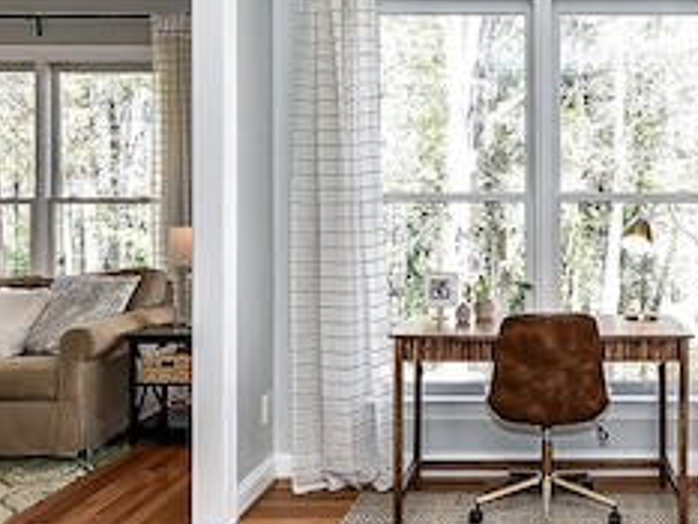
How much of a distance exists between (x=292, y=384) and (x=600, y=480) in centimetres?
141

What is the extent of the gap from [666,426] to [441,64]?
191 centimetres

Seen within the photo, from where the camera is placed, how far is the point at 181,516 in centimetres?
416

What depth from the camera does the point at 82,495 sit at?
4544mm

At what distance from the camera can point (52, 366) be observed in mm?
5127

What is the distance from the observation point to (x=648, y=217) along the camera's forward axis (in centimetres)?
437

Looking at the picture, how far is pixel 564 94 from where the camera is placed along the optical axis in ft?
14.4

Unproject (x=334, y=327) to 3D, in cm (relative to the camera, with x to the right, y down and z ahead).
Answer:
(-4, 27, 429)

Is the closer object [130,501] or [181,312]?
[130,501]

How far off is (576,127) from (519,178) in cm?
35

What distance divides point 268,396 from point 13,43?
3444mm

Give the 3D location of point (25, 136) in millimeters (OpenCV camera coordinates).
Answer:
(-1994, -812, 6745)

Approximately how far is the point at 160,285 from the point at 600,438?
2.77m

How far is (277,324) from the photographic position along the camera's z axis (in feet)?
14.6

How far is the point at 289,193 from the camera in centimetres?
445

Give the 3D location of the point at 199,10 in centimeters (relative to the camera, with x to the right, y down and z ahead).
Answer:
(-54, -95, 385)

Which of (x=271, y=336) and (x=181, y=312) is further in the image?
(x=181, y=312)

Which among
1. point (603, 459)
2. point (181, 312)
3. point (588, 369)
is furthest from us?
point (181, 312)

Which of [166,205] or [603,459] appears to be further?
[166,205]

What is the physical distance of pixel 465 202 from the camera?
4.50 meters

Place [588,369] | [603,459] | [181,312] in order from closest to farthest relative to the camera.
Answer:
1. [588,369]
2. [603,459]
3. [181,312]

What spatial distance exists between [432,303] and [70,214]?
3373 mm

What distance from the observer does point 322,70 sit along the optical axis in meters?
4.27
